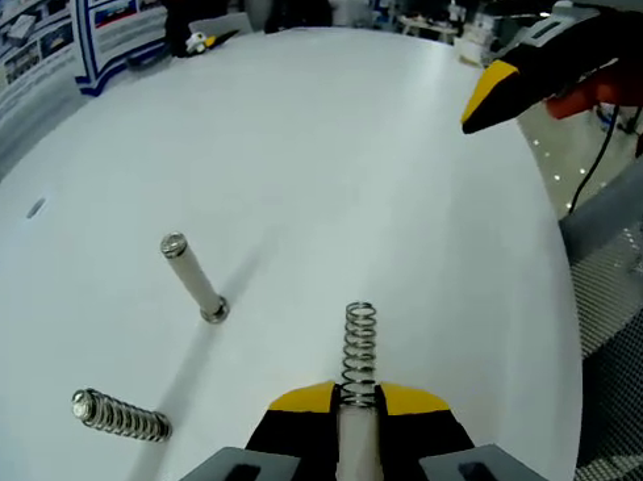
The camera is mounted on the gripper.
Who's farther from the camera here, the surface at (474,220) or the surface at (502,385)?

The surface at (474,220).

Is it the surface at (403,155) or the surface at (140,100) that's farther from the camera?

The surface at (140,100).

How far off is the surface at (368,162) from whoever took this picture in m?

0.238 m.

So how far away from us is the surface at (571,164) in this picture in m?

1.946 m.

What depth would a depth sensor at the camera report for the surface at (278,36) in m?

0.928 m.

